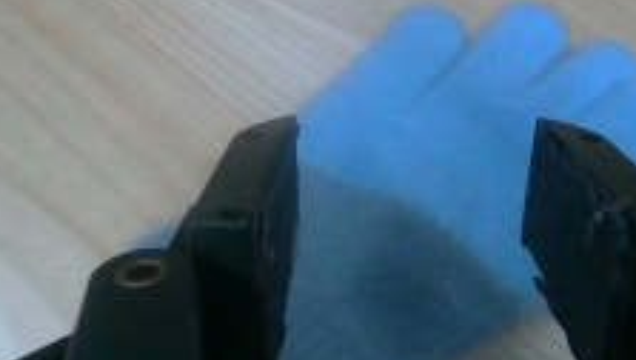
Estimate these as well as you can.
How far back from the lens is the glove @ [491, 87]?
a: 6.0 in
b: 3.0 in
a
Give an estimate of the distance between the point at [29, 70] and the glove @ [491, 87].
a: 2.6 in
b: 9.2 in
c: 4.9 in
d: 1.4 in
c
Measure the straight-line distance from the point at [195, 267] to the point at [514, 338].
a: 1.2 in
b: 1.7 in
c: 3.6 in
d: 2.5 in
c
